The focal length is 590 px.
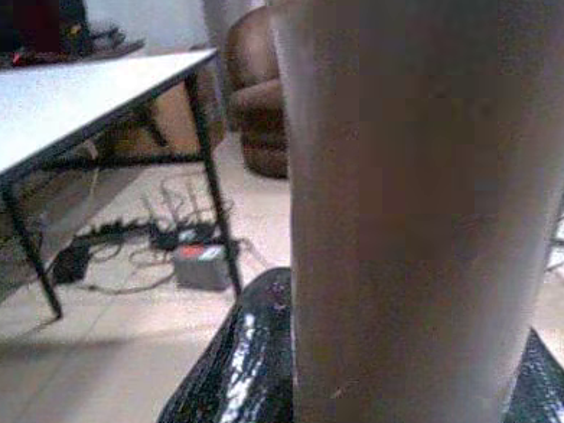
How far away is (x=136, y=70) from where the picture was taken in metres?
1.08

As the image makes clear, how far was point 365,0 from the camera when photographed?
45mm

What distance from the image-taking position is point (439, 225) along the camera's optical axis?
4.9cm

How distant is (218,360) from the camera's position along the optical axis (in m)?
0.07

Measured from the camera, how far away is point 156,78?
1.00 meters

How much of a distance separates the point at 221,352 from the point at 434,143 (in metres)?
0.04

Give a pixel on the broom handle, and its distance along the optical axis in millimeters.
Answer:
[429, 178], 48 millimeters

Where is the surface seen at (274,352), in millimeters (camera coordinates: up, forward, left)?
(-15, 64, 1)

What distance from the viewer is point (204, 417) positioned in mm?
59

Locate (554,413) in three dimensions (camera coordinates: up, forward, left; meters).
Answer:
(-0.021, 0.057, -0.028)

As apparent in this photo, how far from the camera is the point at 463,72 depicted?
0.04 meters

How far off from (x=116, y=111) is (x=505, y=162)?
2.897 feet

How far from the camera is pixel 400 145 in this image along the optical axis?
0.05 m

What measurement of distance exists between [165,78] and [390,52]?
39.36 inches
